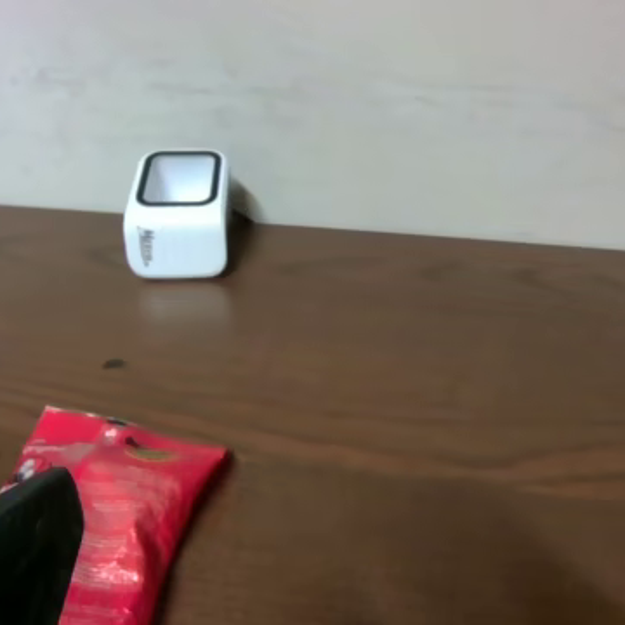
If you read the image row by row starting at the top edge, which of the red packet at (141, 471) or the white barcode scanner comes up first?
the white barcode scanner
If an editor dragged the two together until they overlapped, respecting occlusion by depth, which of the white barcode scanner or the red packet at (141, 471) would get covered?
the white barcode scanner
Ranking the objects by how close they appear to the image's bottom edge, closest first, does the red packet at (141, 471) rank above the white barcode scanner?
yes
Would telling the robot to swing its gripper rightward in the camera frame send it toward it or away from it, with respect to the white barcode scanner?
away from it
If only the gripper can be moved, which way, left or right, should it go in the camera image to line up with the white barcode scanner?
left
